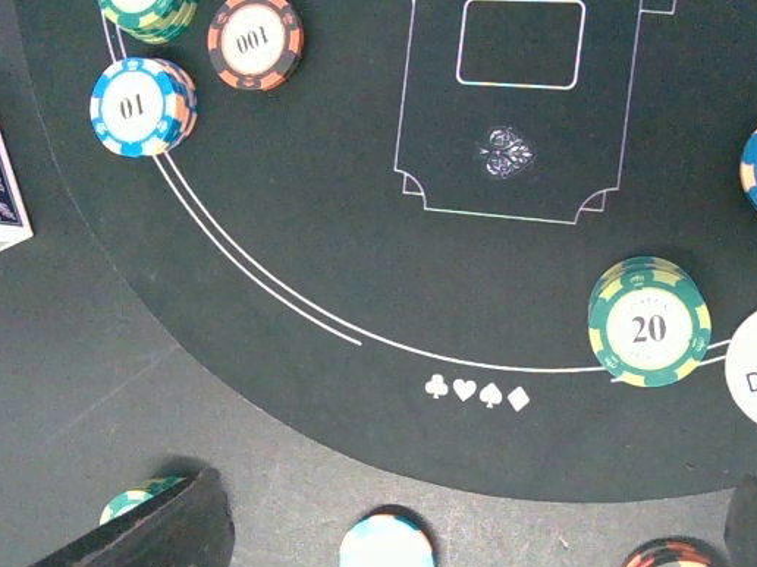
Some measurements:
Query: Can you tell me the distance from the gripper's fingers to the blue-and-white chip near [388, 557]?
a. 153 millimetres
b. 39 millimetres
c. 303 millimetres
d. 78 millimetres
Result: a.
